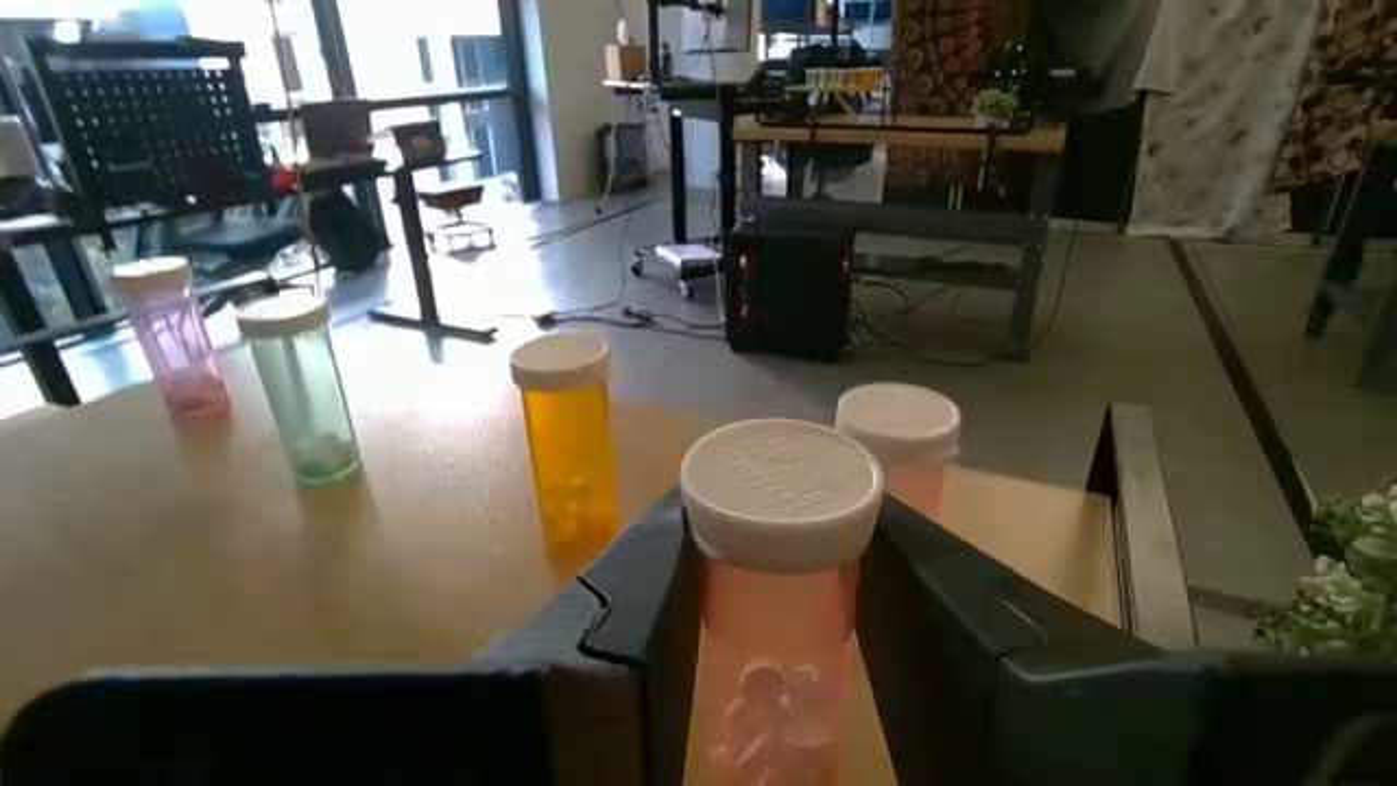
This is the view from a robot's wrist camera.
the depth at the pink bottle seen at (169, 330)? 278 mm
What is the length of the pink bottle seen at (169, 330) at its widest or tallest, whichever is longer? 67 mm
